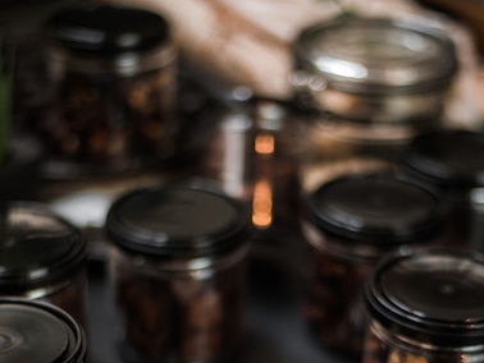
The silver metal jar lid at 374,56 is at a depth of 122.3 cm.
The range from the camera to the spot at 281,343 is 113.2 cm.
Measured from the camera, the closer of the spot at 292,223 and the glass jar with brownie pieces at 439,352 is the glass jar with brownie pieces at 439,352.
